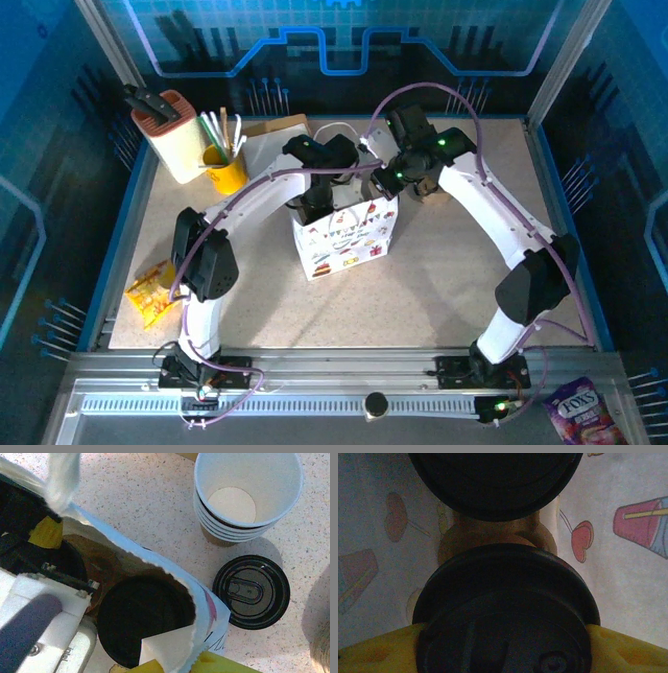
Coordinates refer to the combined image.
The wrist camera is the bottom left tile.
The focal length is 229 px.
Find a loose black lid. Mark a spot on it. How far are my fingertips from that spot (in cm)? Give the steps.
Where the fingertips would meet: at (190, 659), depth ≈ 9.3 cm
Loose black lid: at (251, 591), depth ≈ 28.8 cm
Forward = object depth - fingertip depth = 28.8 - 9.3 = 19.5 cm
Right of the fingertips ≈ 8.0 cm
Down from the fingertips ≈ -1.4 cm
Distance = √(forward² + right² + down²) = √(19.5² + 8.0² + (-1.4)²) = 21.1 cm
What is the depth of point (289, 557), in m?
0.319
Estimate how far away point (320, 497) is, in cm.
32.8
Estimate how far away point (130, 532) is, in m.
0.325
